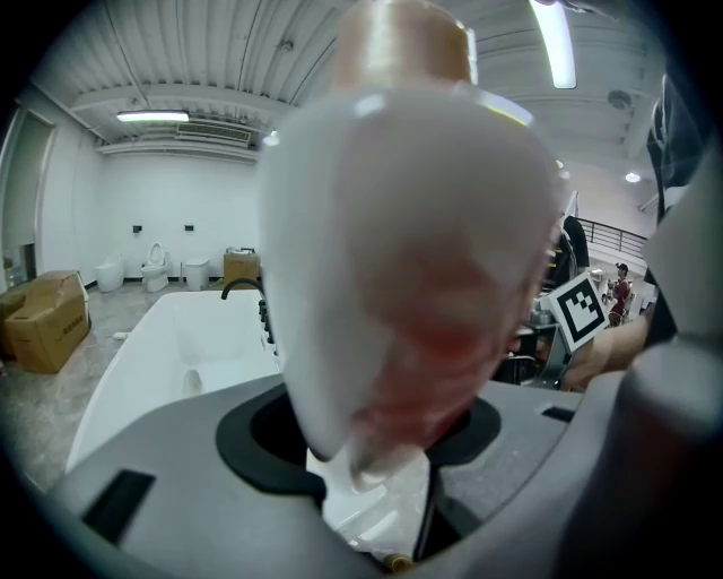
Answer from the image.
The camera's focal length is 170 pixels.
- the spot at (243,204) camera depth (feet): 9.2
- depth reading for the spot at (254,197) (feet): 9.5
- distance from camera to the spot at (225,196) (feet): 8.3
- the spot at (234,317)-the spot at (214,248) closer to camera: spot at (234,317)
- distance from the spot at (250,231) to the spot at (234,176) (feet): 3.8
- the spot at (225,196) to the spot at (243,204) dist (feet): 1.3
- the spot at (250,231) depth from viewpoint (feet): 10.0
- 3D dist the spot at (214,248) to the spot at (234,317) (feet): 8.9
